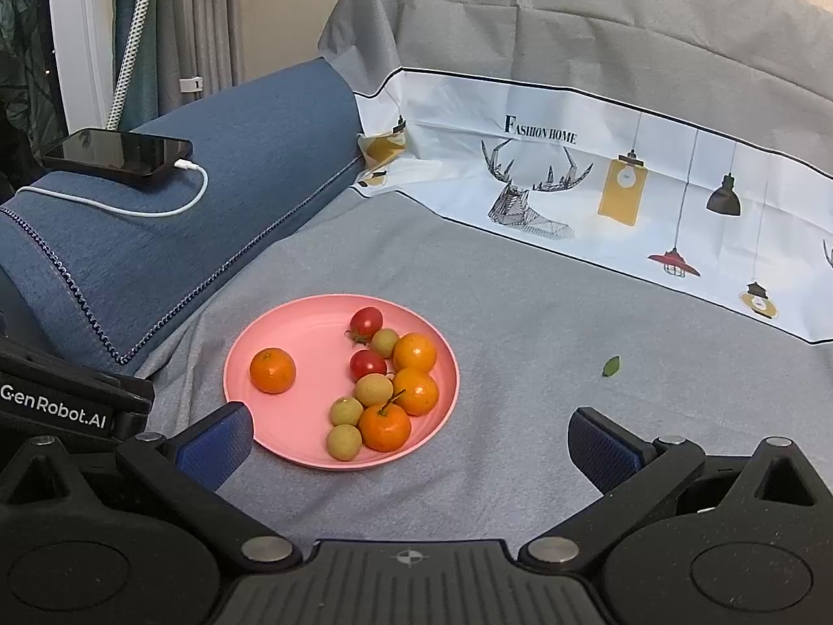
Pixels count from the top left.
[request] in the photo, does the orange at column 273, row 370 have to go down or up to get to the phone at column 136, row 159?
[reply] Up.
[request] in the image, relative to the orange at column 273, row 370, is the phone at column 136, row 159 left or right?
[reply] Left.
[request] Is the pink plate at column 291, row 423 too wide to fit between the fingers when they open to 500 mm? Return a boolean.
[reply] False
